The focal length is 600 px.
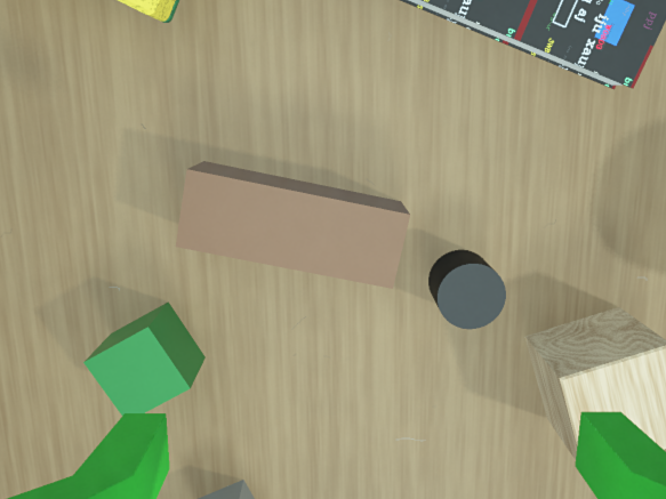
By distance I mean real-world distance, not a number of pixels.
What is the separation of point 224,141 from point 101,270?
0.102 metres

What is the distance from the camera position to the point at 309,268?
0.298 meters

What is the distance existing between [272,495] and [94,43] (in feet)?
0.918

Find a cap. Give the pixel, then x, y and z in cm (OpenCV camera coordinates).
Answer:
[466, 289], at (7.0, 2.1, 31.1)

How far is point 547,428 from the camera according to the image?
0.365 m

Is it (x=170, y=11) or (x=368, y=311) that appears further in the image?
(x=368, y=311)

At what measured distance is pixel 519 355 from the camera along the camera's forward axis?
35.3 cm

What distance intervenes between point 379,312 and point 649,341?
141 mm

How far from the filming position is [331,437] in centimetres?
36.6

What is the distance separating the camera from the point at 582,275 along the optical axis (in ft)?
1.121

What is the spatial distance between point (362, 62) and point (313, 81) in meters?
0.028

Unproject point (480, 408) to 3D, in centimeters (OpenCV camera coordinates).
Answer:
(8.9, 9.6, 36.2)

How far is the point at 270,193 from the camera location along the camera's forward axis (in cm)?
28.9

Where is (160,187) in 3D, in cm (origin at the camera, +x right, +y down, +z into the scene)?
(-9.4, -3.4, 32.9)

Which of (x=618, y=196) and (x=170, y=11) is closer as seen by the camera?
(x=170, y=11)

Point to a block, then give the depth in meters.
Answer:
[291,224], 0.293 meters

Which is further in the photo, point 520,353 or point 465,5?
point 520,353

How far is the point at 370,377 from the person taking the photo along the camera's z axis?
0.356 m

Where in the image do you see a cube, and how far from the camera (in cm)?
(146, 361), 31.1 cm

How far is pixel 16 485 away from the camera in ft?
1.222
